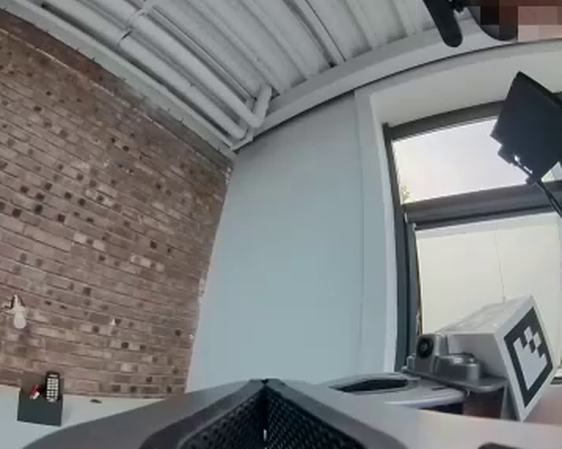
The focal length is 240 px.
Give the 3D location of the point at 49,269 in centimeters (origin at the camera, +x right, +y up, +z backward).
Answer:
(-106.9, -15.8, -80.8)

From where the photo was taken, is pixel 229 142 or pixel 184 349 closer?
pixel 184 349

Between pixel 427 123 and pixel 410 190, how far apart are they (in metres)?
0.52

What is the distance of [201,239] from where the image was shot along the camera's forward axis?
1583 millimetres

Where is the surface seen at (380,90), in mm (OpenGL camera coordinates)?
(606, 838, -1364)

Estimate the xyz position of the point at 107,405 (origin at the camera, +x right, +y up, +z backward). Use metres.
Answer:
(-0.813, -0.812, -0.734)

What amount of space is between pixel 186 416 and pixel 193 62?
160.3 cm

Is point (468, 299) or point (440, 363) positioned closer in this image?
point (440, 363)

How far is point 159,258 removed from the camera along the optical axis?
1299 millimetres

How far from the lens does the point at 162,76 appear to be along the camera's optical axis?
1.27 m

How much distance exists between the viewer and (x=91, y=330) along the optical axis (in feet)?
2.92

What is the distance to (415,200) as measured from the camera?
1252 mm

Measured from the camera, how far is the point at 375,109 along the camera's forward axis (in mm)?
1399

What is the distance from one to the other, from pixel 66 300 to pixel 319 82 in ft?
6.44

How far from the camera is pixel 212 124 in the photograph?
1.65 metres

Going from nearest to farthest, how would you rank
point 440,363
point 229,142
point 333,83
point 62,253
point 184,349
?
point 440,363 → point 62,253 → point 184,349 → point 333,83 → point 229,142

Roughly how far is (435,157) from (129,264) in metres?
1.85

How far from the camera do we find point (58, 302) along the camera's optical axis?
803 mm

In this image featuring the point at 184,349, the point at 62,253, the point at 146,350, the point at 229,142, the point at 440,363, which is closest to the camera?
the point at 440,363

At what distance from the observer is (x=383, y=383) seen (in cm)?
14.6

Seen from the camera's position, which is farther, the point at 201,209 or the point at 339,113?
the point at 201,209

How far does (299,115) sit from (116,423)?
1943 mm

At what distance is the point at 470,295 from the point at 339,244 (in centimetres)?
66.0
